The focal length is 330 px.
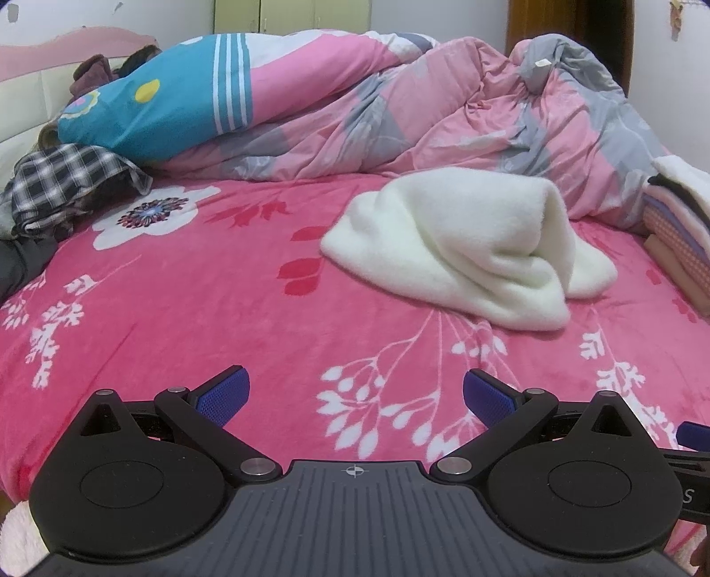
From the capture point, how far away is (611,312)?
31.9 cm

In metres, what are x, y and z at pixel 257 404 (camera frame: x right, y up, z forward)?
(-0.070, -0.079, 0.219)

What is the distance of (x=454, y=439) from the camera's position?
20.2 cm

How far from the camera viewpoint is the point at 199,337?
0.875 feet

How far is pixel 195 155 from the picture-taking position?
582mm

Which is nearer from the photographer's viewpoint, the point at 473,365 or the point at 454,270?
the point at 473,365

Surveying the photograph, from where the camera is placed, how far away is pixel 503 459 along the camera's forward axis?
0.198 ft

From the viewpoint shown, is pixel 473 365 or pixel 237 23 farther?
pixel 237 23

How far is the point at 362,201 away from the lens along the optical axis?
16.40 inches

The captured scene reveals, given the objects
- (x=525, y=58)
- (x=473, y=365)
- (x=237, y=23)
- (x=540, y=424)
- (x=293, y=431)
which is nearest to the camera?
(x=540, y=424)

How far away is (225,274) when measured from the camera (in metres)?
0.352

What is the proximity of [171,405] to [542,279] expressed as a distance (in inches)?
12.52

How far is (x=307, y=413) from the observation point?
8.50 inches

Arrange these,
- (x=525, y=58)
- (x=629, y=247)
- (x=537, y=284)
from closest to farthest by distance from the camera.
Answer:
(x=537, y=284)
(x=629, y=247)
(x=525, y=58)

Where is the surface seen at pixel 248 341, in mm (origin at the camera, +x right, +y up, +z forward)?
(-91, -41, 270)

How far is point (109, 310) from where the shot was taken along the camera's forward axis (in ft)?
0.920

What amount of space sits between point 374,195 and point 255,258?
0.562 ft

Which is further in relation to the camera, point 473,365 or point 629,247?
point 629,247

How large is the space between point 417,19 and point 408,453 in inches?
100.97

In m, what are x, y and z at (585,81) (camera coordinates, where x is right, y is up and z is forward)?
(0.580, 0.533, 0.562)

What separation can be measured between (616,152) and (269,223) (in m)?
0.720

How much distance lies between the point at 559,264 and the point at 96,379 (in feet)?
1.500

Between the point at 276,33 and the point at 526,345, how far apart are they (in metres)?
2.169
